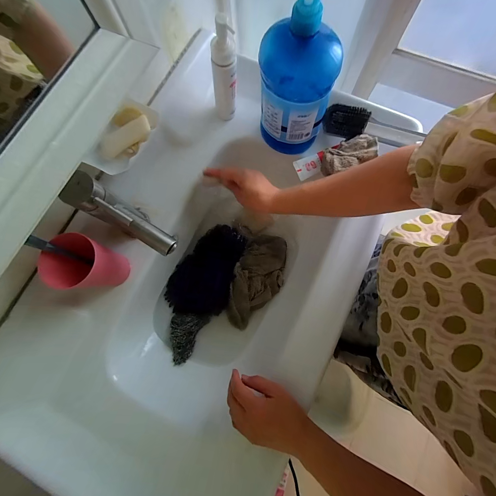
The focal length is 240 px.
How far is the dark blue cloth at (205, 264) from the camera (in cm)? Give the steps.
Edges: (220, 224), (191, 314)
True size ≈ 20.6 cm
Size in the image = sqrt((220 - 191)^2 + (314 - 224)^2) = 95 px
Depth = focal length * true size / size in the image = 240 * 20.6 / 95 = 52.0 cm
